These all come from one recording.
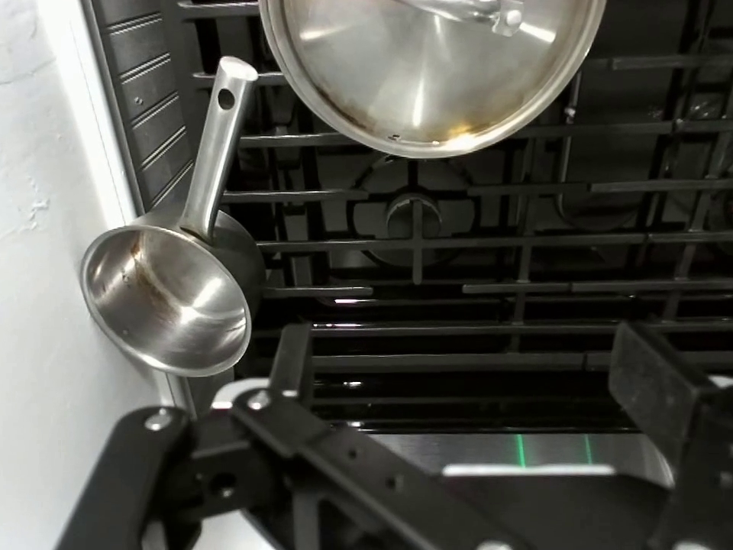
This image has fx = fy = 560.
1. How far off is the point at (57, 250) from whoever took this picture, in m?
0.443 meters
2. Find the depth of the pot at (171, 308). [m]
0.552 meters
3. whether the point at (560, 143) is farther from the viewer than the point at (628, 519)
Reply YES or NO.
YES
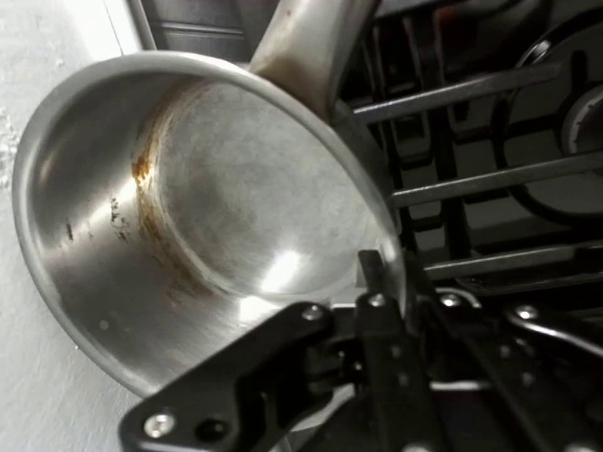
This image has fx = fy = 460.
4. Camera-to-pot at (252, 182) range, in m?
0.214 meters
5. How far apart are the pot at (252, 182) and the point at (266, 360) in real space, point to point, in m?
0.125 meters
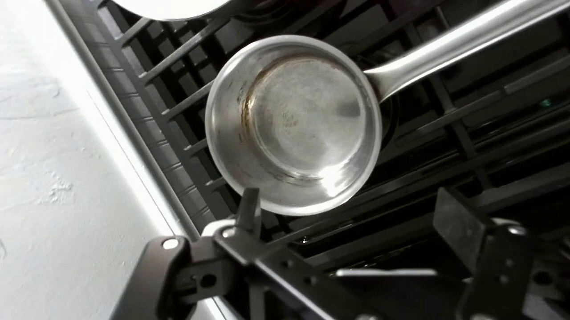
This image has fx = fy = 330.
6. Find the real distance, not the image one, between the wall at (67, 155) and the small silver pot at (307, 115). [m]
0.290 meters
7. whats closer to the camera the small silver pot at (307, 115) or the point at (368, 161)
the point at (368, 161)
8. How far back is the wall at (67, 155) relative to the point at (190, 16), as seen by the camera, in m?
0.139 meters
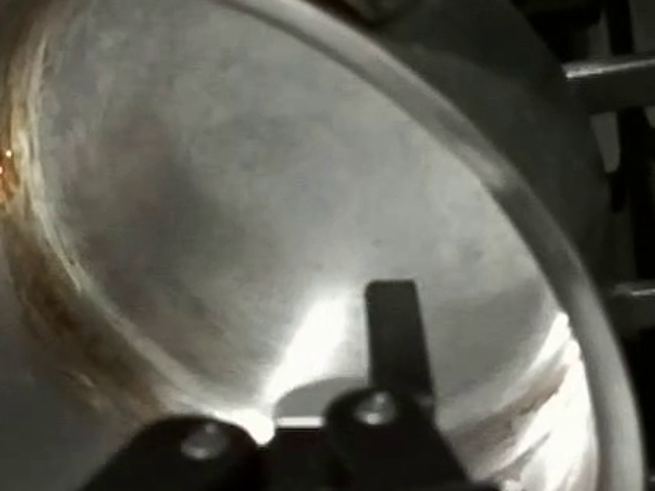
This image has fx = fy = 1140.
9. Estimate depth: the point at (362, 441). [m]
0.120 meters
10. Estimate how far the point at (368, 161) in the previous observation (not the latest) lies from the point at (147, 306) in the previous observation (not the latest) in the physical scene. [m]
0.212 meters
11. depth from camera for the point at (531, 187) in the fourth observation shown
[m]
0.130 meters
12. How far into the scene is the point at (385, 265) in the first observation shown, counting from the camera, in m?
0.574 meters
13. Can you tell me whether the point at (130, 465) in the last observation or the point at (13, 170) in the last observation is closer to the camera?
the point at (130, 465) in the last observation
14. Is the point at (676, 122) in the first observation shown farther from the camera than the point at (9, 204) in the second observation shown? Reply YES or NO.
YES
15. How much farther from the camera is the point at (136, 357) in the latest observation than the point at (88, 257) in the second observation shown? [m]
0.060 meters
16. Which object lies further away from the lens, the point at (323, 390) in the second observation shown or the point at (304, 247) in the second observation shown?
the point at (304, 247) in the second observation shown
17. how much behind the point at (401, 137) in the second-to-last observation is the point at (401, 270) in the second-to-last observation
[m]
0.055 meters
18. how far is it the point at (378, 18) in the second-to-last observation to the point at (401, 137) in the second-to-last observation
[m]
0.119 meters
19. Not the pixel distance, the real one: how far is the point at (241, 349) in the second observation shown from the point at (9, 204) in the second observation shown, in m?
0.154 meters
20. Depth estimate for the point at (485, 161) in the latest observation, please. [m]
0.129 meters
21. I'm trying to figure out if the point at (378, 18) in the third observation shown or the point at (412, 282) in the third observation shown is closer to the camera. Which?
the point at (412, 282) in the third observation shown
